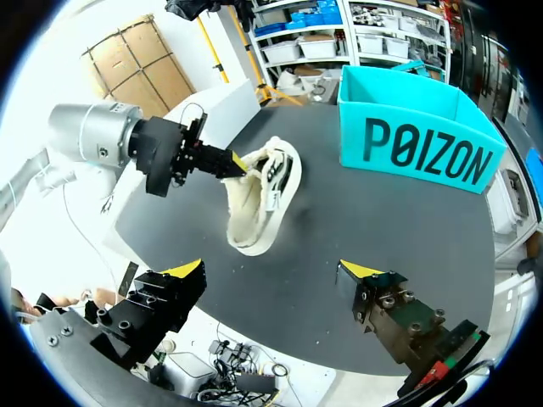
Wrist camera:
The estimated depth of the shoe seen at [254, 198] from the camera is 33 centimetres.
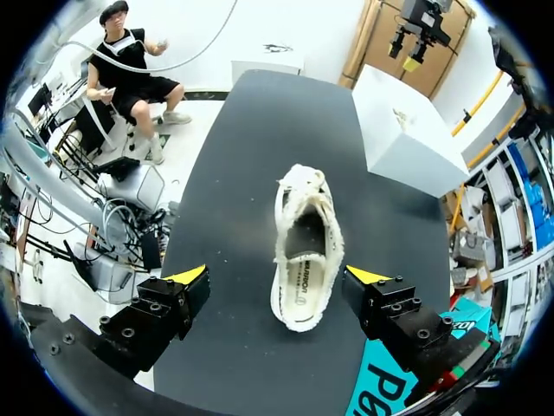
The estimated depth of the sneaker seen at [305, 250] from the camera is 23 centimetres.
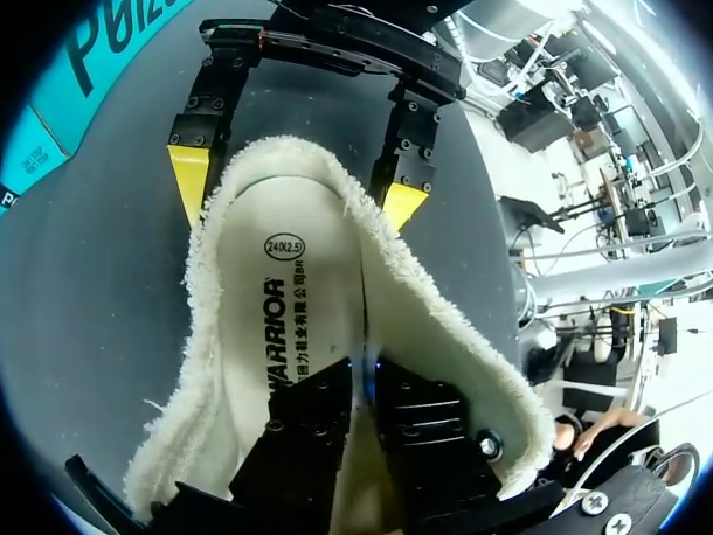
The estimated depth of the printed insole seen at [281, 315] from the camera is 10 centimetres.
